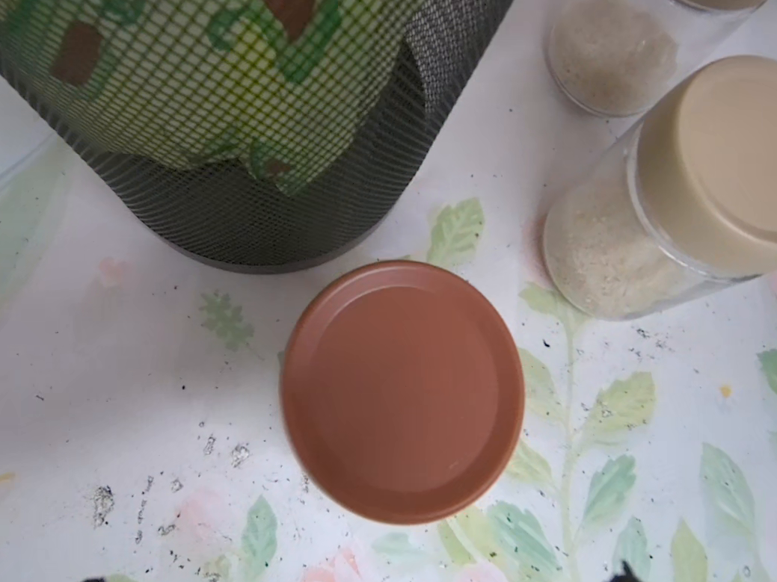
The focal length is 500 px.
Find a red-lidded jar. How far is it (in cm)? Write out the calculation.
Pixel: (401, 391)
Edges: (280, 392), (525, 392)
Apparent size = 525 - 280 = 245 px
Real size ≈ 7.9 cm
Depth = focal length * real size / apparent size = 500 * 7.9 / 245 = 16.1 cm
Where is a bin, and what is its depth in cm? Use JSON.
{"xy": [283, 223], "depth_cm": 21.6}
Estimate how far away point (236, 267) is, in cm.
27.7
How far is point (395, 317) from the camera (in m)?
0.167
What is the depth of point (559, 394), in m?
0.286
